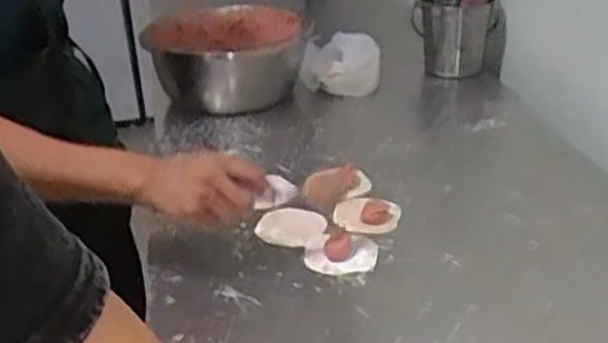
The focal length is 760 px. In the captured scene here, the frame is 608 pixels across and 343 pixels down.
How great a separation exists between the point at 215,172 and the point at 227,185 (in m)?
0.025

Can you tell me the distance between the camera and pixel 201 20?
1.401m

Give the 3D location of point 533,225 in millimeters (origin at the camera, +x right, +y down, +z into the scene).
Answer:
(278, 65, 912)

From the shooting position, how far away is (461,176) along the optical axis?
3.261 feet

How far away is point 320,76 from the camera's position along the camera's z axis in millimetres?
1383

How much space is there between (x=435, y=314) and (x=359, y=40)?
0.701 meters

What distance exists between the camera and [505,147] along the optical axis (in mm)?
983

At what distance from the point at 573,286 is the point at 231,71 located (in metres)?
0.718

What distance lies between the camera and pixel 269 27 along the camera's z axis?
4.361 feet

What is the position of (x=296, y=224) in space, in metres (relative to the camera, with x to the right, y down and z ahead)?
(-0.009, 0.065, 0.931)

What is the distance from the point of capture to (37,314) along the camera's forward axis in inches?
9.39

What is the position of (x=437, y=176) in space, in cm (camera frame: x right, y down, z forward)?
(18.6, 0.6, 105.6)

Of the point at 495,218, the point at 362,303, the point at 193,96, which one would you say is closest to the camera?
the point at 362,303

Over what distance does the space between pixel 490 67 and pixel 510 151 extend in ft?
1.616

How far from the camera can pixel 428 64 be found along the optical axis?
1.635 m

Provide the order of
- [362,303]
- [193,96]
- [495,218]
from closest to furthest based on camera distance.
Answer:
[362,303], [495,218], [193,96]

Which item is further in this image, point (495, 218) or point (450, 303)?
point (495, 218)

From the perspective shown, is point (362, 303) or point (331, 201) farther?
point (331, 201)

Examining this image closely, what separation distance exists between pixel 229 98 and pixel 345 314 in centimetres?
63.7

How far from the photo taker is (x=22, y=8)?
0.943 m

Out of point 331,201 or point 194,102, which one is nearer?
point 331,201

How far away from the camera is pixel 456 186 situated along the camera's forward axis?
0.989 m

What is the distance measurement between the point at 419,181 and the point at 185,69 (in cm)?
50.2
